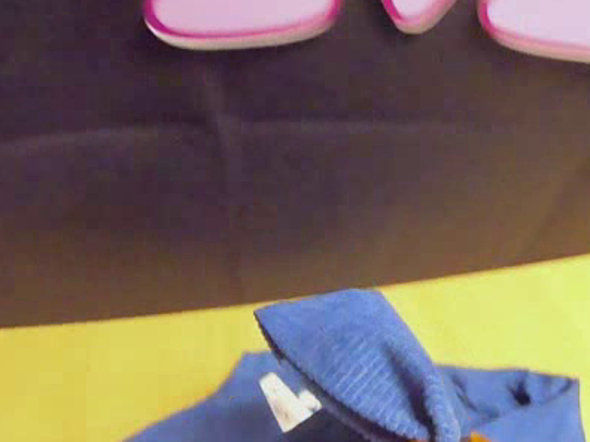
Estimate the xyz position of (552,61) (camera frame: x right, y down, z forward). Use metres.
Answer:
(0.194, -0.151, 0.321)

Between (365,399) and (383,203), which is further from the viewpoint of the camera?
(383,203)

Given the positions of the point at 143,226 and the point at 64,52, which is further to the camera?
the point at 143,226

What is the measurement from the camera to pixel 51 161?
0.330m

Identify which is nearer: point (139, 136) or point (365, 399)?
point (365, 399)

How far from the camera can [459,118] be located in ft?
1.160

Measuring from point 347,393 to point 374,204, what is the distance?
0.263 metres

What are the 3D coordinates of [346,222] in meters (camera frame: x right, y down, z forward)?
(0.044, 0.001, 0.409)

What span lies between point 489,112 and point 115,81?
0.286 meters

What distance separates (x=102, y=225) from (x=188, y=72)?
15.8 centimetres

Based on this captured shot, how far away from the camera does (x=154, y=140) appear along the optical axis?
0.336 meters

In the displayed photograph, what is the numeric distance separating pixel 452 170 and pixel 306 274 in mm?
175

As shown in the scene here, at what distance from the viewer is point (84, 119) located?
0.315m

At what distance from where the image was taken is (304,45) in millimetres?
301

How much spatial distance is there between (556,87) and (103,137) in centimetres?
35.8

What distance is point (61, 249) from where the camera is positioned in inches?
15.18

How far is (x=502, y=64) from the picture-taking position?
32.3 cm

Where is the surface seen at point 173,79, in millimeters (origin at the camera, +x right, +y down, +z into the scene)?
(-89, -108, 311)

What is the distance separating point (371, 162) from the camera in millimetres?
371

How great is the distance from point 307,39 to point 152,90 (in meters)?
0.111

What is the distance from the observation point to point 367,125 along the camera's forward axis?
1.142 ft

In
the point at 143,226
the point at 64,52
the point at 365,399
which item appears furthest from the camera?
the point at 143,226

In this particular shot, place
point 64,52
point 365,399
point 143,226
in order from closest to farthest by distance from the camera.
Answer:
point 365,399 < point 64,52 < point 143,226
